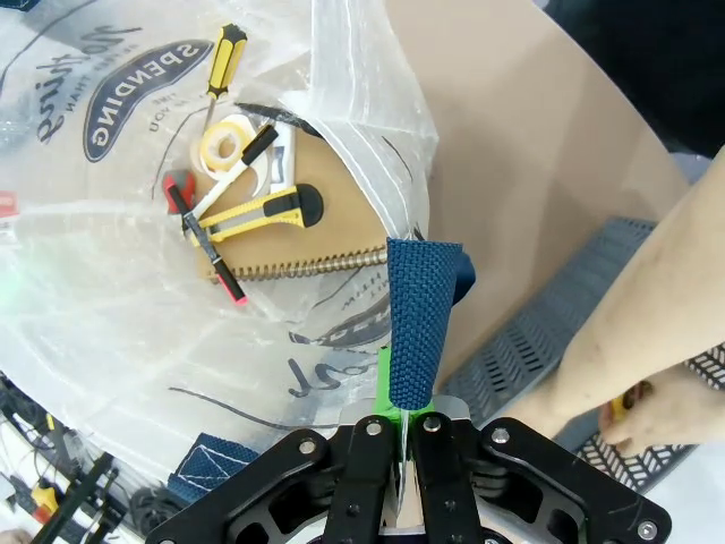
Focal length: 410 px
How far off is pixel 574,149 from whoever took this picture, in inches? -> 14.2 inches.
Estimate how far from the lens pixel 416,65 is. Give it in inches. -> 13.7 inches.
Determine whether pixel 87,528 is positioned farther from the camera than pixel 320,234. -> Yes.
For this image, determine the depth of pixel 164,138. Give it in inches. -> 12.9 inches.
